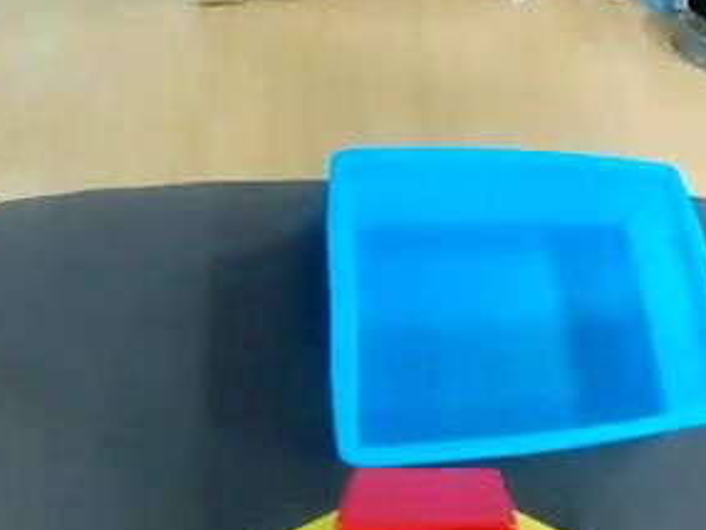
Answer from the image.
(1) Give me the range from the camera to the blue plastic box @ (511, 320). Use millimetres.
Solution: 317 millimetres
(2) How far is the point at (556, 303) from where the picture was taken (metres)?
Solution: 0.323 metres
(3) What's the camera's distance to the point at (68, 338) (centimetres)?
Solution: 31.7 centimetres
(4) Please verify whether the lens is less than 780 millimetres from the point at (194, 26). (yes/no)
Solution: No
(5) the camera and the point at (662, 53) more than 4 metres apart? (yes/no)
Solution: No
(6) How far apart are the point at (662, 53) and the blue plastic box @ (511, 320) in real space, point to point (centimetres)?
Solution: 172.8 centimetres
